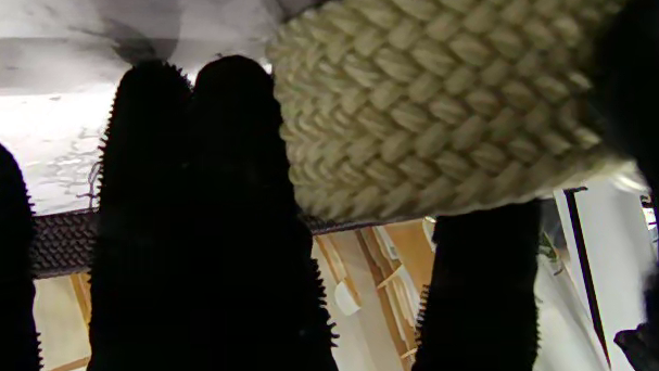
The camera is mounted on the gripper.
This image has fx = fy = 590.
closest to lens, the spot at pixel (198,43) or the spot at pixel (368,164) - The spot at pixel (368,164).
front-most of the spot at pixel (630,90), the spot at pixel (150,25) - The spot at pixel (630,90).
measured depth of the spot at pixel (129,4) - 9 cm.
distance from the spot at pixel (393,7) to the spot at pixel (368,164) - 2 cm.
depth at the spot at pixel (86,1) - 9 cm.
